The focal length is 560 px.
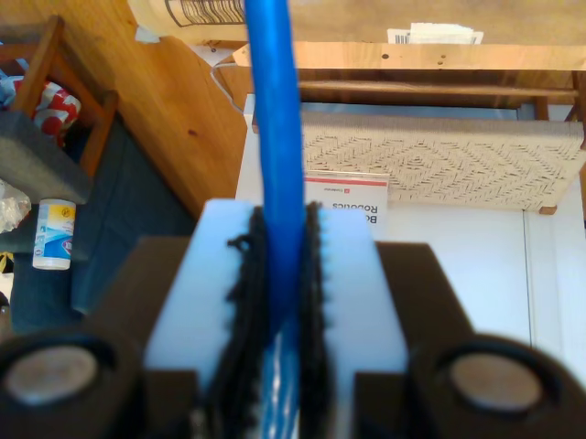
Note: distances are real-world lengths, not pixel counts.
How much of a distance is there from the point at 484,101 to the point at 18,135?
1.444 metres

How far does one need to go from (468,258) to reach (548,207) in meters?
0.319

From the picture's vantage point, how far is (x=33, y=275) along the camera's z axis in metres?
2.028

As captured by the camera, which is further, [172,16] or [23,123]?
[23,123]

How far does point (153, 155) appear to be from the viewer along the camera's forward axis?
2.633 metres

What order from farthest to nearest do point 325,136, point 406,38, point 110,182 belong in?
point 110,182
point 325,136
point 406,38

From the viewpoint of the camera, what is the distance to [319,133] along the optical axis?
1607mm

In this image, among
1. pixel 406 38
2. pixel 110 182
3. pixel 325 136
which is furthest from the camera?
pixel 110 182

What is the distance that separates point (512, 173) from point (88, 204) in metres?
1.500

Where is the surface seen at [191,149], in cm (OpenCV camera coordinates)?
(-49.2, -31.0, 254.2)

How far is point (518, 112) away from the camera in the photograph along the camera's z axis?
70.85 inches

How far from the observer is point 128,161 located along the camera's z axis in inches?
96.33

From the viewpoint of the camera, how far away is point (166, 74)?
2.079 m

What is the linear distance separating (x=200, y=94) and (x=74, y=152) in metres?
0.521

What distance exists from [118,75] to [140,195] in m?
0.616

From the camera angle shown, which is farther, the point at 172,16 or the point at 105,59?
the point at 105,59

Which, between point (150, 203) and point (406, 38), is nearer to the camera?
point (406, 38)

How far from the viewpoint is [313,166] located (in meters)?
1.772

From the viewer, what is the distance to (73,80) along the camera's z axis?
208.1 cm

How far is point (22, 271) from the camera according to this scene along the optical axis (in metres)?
2.042

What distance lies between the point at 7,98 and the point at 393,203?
135.3 centimetres

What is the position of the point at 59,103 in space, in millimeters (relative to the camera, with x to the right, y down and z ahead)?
(-864, -409, 2018)

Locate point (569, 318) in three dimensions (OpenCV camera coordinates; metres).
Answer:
(0.782, 0.295, 1.633)
